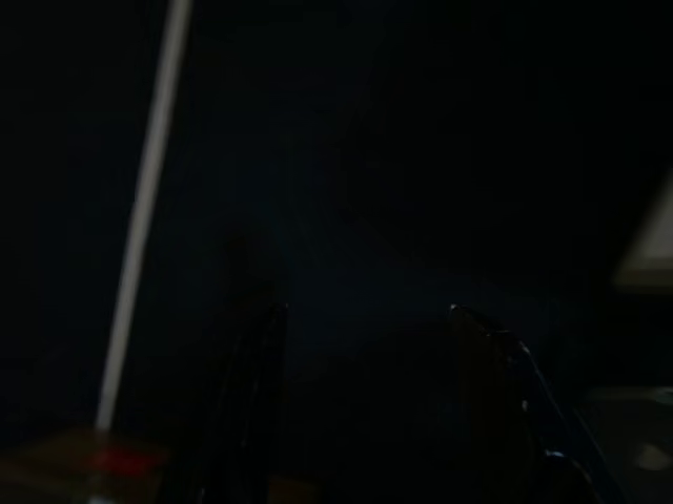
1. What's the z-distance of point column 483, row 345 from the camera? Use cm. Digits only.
9.0
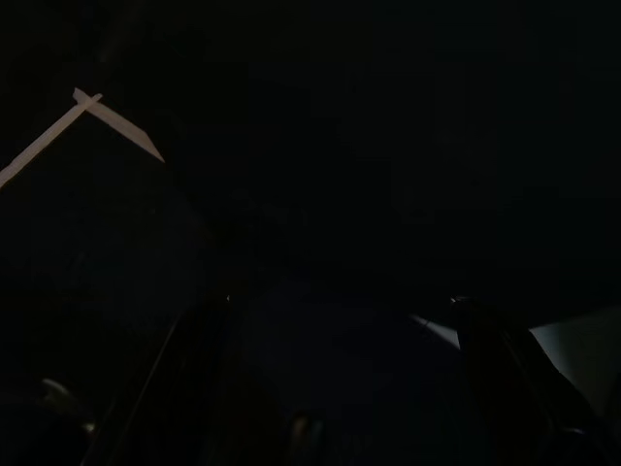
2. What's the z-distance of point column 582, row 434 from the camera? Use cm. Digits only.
6.3
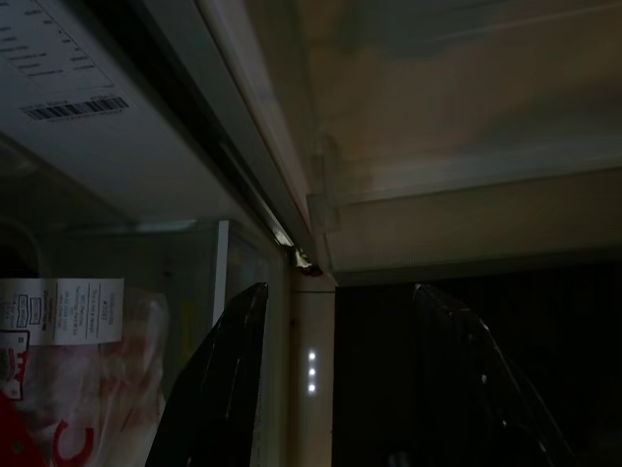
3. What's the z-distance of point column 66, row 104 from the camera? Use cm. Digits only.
18.9
